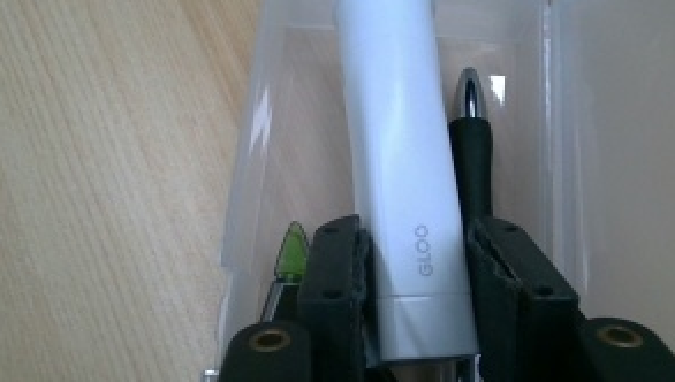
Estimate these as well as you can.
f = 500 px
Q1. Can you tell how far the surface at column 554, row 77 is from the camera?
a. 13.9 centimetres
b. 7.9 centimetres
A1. a. 13.9 centimetres

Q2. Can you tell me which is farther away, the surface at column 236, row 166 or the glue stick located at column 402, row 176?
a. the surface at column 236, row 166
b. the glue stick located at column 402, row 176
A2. a. the surface at column 236, row 166

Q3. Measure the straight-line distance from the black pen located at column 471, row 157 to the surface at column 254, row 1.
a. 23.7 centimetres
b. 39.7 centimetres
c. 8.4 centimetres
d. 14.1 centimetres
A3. c. 8.4 centimetres

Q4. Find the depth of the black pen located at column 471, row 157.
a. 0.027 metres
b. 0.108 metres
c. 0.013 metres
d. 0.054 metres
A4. b. 0.108 metres

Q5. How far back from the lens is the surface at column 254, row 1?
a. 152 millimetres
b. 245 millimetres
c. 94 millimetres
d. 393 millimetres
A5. a. 152 millimetres

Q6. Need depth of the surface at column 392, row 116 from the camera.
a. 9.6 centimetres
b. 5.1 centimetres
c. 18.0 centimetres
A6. a. 9.6 centimetres

